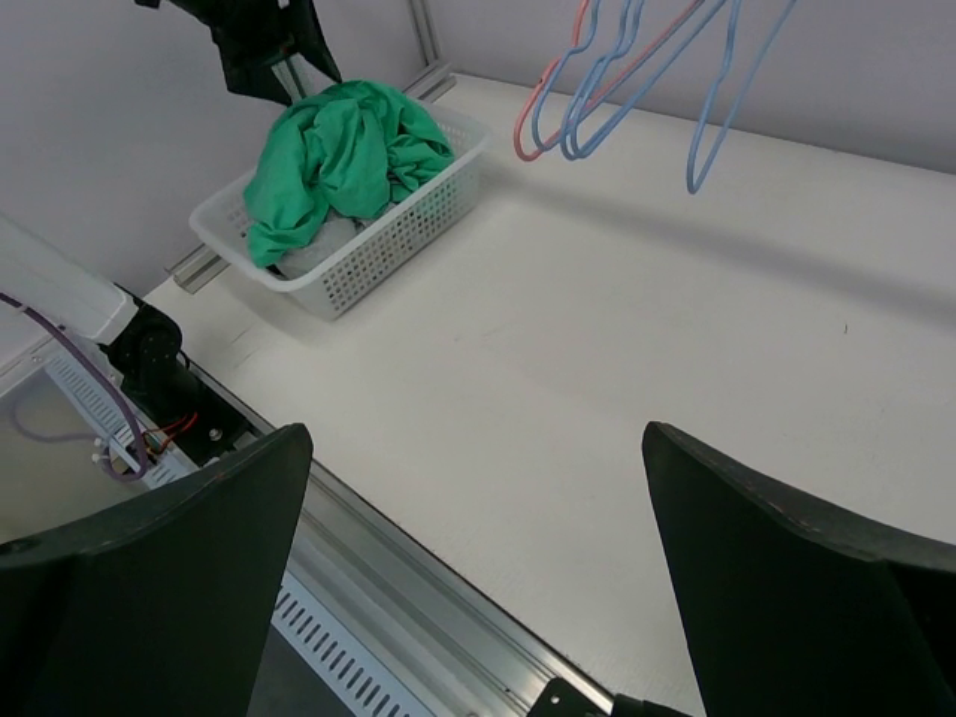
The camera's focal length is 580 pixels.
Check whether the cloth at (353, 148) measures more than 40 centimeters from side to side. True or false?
False.
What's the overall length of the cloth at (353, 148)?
24.9 centimeters.
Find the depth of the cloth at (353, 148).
65.9 centimeters.
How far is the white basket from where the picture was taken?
72.3 centimeters.
